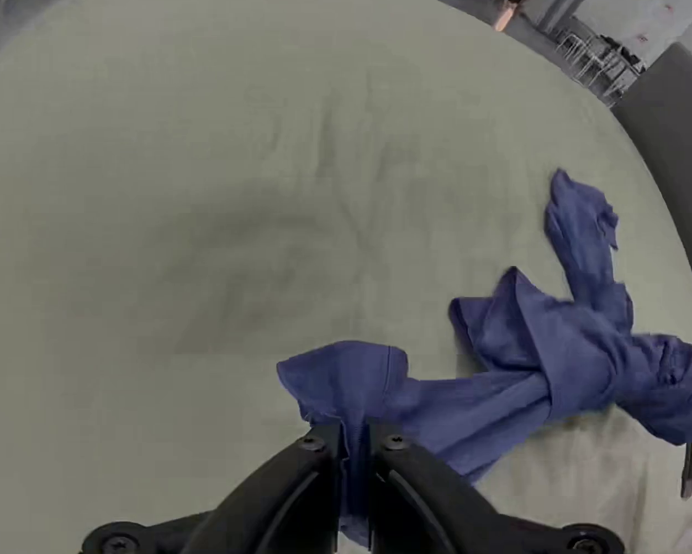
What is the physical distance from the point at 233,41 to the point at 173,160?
25.4cm

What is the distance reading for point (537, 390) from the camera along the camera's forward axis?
8.06 inches

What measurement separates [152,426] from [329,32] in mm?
574

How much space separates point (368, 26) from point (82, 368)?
2.162 ft

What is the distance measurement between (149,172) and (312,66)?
260 mm

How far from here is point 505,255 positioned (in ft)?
1.017

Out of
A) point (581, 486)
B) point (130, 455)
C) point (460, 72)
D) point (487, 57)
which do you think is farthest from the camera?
point (487, 57)

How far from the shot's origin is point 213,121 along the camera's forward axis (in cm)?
28.0

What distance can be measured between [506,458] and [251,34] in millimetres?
610

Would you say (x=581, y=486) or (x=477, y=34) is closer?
(x=581, y=486)

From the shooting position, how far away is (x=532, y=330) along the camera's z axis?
0.196 m

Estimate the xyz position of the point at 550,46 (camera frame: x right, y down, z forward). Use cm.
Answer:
(333.3, -382.1, 352.7)

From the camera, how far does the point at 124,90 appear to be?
0.271 meters

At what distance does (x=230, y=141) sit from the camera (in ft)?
0.900

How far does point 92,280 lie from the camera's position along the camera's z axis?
191mm

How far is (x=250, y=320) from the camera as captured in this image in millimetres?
215

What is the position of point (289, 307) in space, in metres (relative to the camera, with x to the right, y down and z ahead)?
(-0.041, 0.022, 0.226)

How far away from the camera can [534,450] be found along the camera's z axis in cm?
22.6

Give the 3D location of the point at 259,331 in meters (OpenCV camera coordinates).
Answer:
(-0.061, 0.038, 0.213)

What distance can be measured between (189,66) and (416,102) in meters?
0.306

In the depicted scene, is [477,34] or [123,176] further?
[477,34]

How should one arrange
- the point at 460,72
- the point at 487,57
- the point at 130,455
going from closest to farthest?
the point at 130,455 < the point at 460,72 < the point at 487,57

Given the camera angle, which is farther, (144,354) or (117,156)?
(117,156)
